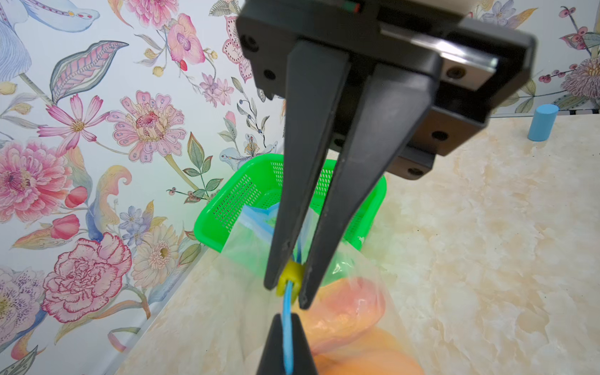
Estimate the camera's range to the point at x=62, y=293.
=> About 41.0 cm.
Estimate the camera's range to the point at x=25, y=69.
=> About 35.3 cm.
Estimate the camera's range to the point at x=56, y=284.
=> About 40.2 cm.
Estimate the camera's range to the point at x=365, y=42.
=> About 7.6 cm.
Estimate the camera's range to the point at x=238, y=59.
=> About 67.9 cm.
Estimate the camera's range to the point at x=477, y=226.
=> About 41.8 cm.
